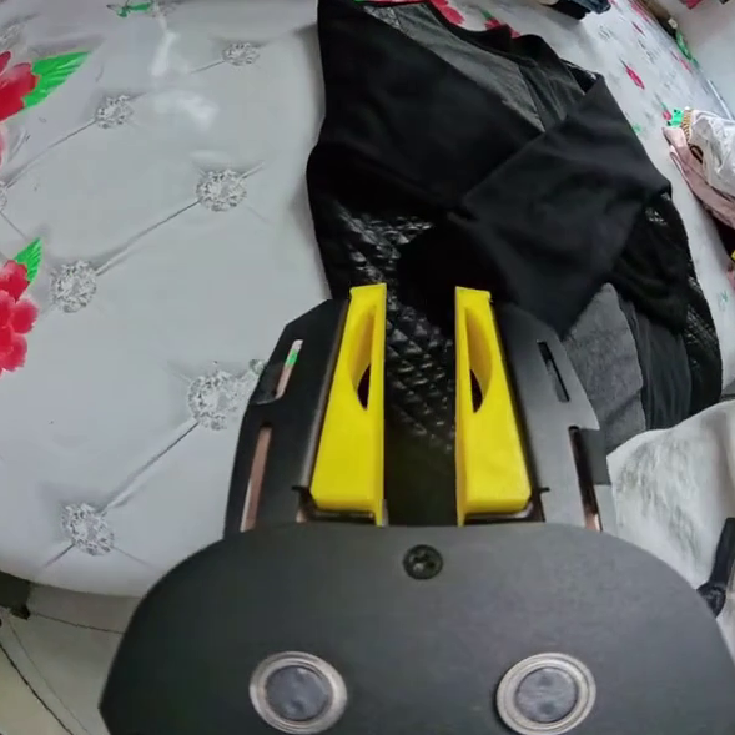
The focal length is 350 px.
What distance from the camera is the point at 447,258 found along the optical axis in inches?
12.05

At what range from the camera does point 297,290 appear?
30.5 centimetres

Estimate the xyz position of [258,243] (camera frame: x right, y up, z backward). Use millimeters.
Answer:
(-101, 106, -298)

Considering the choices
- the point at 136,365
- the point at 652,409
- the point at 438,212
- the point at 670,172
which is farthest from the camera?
the point at 670,172

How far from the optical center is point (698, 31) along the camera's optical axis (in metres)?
0.943

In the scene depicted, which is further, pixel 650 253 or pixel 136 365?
pixel 650 253

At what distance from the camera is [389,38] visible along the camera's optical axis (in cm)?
30.6

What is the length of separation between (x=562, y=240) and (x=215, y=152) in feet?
1.331

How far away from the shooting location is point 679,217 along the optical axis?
45.4 cm

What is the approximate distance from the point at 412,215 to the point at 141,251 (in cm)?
25.9

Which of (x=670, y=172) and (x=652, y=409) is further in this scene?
(x=670, y=172)

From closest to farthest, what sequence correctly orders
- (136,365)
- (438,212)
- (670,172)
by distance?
1. (136,365)
2. (438,212)
3. (670,172)

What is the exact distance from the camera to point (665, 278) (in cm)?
45.2

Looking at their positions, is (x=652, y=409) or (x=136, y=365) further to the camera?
(x=652, y=409)

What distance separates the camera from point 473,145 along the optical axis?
33.7 centimetres

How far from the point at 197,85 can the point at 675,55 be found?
280.1 cm

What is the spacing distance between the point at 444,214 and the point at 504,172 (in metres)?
0.108

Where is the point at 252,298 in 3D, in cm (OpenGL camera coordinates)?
(-10.0, 5.5, -29.3)

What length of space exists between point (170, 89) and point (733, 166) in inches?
48.44

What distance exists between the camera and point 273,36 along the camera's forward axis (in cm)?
31.0

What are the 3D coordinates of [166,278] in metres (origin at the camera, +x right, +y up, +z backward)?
(-0.175, 0.067, -0.273)

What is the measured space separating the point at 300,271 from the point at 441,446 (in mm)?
199

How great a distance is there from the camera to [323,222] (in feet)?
0.993
